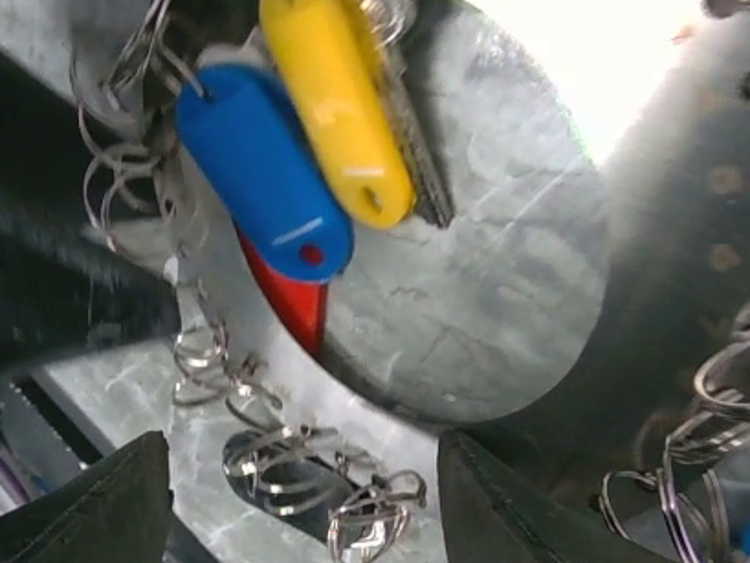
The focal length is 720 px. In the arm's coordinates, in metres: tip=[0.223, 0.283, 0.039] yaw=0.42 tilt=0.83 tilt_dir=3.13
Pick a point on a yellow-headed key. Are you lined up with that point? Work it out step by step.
Yellow-headed key: at (341, 96)
Spot straight below the gripper: (389, 393)
Gap right in the picture ~ -0.003 m
Gap up in the picture ~ 0.067 m
Picture right, in the arm's axes = (cos(yaw), sin(yaw)) = (cos(0.42), sin(0.42)) = (0.913, 0.408)
Picture up, in the arm's axes = (-sin(yaw), cos(yaw)) = (-0.408, 0.913)
Move = gap right * picture right + gap up * picture up = -0.003 * (0.913, 0.408) + 0.067 * (-0.408, 0.913) = (-0.030, 0.060) m
Target = tip + move = (0.223, 0.283) + (-0.030, 0.060) = (0.193, 0.343) m
Length of the move = sqrt((-0.030)**2 + 0.060**2) = 0.067 m
Lined up (within 0.02 m)? 0.067 >= 0.02, so no
